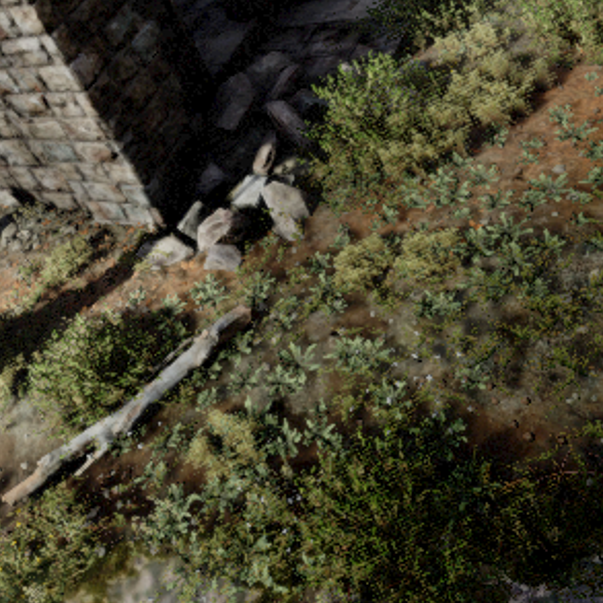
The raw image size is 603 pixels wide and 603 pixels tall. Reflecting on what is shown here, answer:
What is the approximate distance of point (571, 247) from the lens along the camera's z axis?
5.74m

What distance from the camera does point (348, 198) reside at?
279 inches

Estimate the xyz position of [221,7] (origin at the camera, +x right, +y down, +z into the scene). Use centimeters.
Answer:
(-138, -510, 1071)

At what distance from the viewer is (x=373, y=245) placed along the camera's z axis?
6360 millimetres

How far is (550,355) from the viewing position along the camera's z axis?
5.10 m

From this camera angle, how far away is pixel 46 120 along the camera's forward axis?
7.07 meters

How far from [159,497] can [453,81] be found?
529 cm

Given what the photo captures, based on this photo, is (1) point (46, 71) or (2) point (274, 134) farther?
(2) point (274, 134)

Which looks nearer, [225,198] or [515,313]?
[515,313]

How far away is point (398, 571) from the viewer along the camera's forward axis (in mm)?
4733

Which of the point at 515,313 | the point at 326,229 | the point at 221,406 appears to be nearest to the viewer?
the point at 515,313

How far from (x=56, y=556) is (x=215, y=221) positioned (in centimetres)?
338

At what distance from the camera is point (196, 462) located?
5757 mm

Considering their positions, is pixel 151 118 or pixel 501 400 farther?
pixel 151 118

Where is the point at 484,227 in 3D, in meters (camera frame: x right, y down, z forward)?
(1.73, -0.74, 6.20)

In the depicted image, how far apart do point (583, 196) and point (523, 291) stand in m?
1.18

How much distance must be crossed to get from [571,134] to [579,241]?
55.2 inches

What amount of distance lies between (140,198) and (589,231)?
480 cm

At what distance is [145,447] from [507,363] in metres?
3.19

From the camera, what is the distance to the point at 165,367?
6574 mm

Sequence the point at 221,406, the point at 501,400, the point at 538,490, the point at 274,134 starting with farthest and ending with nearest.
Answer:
the point at 274,134 > the point at 221,406 > the point at 501,400 > the point at 538,490

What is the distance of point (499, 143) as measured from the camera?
22.3ft

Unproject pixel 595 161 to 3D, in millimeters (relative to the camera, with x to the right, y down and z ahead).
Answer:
(2802, -1365, 6186)
